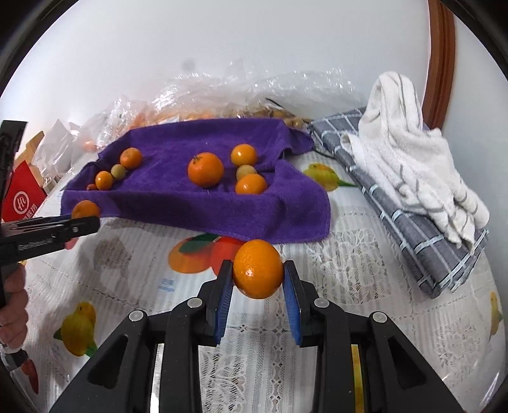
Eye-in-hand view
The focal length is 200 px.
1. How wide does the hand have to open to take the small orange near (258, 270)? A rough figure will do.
About 1 inch.
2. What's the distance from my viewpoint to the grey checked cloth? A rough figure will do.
About 6 inches.
